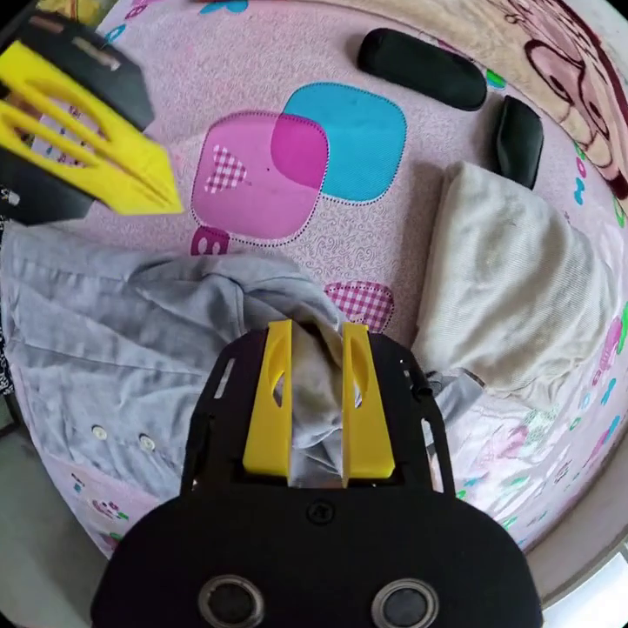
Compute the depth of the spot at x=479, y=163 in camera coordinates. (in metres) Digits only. 0.223
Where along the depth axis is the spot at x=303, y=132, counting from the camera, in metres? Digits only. 0.210
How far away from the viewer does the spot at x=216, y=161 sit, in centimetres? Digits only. 21.2
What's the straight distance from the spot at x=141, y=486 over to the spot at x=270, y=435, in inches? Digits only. 17.2
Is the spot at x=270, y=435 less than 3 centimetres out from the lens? no
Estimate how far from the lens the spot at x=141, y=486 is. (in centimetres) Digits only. 28.5
